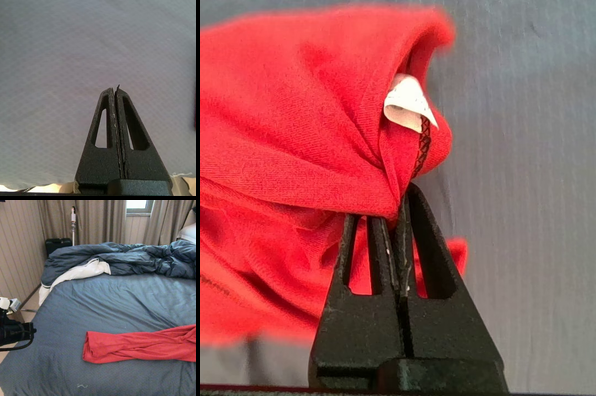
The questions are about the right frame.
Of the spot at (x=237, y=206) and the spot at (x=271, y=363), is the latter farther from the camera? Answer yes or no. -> yes
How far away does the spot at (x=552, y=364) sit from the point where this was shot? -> 23.1 centimetres
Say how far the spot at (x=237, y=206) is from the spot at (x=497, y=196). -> 14.3 centimetres
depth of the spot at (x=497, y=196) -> 21.4 centimetres
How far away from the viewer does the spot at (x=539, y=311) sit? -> 22.4 centimetres
